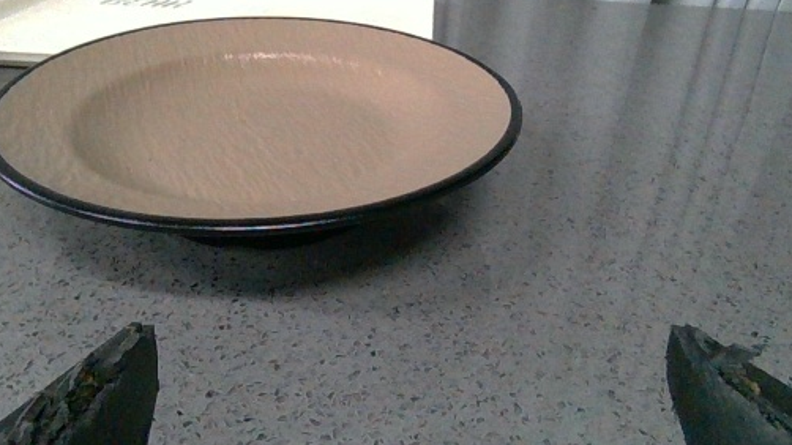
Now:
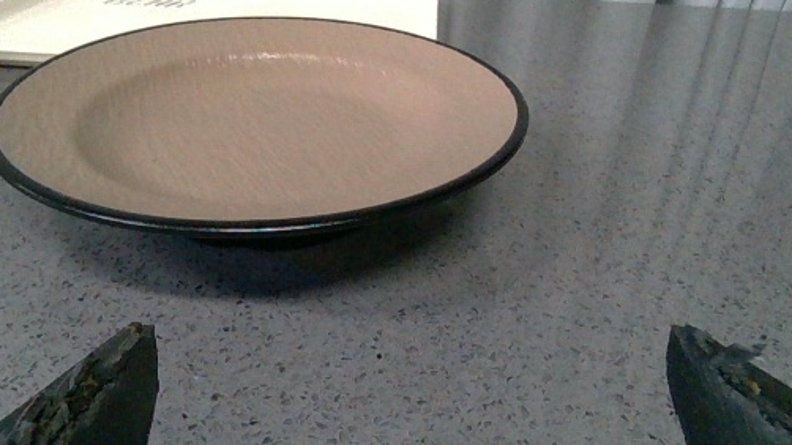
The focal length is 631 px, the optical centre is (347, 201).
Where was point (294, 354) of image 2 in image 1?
[288, 351]
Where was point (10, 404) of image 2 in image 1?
[6, 402]
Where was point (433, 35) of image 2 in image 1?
[428, 35]
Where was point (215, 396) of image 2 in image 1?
[210, 394]
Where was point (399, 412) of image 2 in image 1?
[393, 409]
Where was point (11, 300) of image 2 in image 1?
[8, 299]
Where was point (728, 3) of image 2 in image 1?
[723, 3]
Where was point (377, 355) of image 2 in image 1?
[371, 353]
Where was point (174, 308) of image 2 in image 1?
[169, 306]
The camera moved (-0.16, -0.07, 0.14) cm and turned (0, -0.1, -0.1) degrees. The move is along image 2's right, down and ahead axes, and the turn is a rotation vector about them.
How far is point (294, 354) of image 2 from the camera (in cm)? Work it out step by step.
Match in image 1: (288, 351)
Lens distortion: small
With the camera's turn undone = (288, 351) rotated by (0, 0.1, 0.1) degrees = (289, 351)
Shift in x = 289 - 294 = -5 px, too small to triangulate
Estimated depth ~ 20.4 cm
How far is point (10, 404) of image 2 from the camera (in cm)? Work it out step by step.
Match in image 1: (6, 402)
Lens distortion: small
With the camera's turn undone = (6, 402) rotated by (0, 0.1, 0.1) degrees = (7, 401)
Shift in x = 7 - 10 = -3 px, too small to triangulate
Estimated depth ~ 18.4 cm
